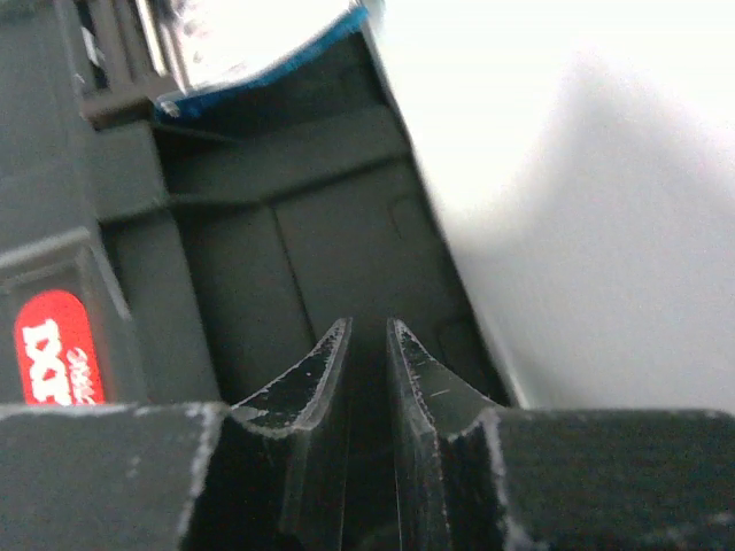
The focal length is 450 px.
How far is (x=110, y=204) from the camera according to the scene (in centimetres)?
11.9

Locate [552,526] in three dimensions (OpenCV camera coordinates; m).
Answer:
(0.012, 0.016, 0.029)

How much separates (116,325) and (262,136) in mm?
68

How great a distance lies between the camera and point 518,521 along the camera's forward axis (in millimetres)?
30

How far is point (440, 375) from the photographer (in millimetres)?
95

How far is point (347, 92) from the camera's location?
140 mm

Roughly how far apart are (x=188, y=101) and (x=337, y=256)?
6.0 cm

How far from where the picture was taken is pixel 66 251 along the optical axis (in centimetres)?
12.0

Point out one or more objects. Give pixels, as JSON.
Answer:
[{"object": "blue latch", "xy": [277, 69]}]

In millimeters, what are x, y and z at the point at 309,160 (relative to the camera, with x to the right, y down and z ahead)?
(-19, -35, 134)

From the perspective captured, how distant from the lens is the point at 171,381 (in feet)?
0.374

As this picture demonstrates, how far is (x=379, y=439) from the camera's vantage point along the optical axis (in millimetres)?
125

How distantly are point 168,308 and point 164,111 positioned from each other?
0.055 m

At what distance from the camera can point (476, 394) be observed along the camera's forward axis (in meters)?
0.085

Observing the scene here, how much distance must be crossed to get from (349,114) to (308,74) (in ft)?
0.062
